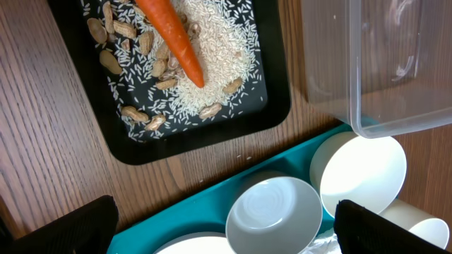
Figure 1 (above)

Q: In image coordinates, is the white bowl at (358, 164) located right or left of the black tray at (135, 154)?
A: right
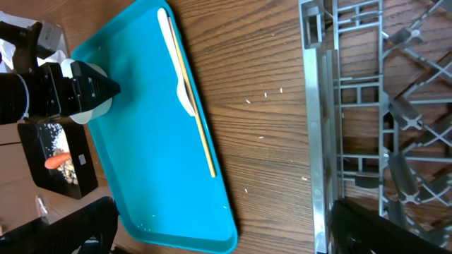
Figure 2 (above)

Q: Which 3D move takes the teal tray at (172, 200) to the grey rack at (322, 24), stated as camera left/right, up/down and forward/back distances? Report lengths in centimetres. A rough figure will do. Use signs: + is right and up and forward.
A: [+17, +21, -25]
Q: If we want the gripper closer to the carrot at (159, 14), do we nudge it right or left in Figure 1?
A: left
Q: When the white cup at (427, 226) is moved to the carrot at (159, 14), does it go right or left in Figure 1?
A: left
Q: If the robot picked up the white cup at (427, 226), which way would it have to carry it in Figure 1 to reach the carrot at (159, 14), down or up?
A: up
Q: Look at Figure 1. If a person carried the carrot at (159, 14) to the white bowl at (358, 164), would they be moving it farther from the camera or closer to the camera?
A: farther
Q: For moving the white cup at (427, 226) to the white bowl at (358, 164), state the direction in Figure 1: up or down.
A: up
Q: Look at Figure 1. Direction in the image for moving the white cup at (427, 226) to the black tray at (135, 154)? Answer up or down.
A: up
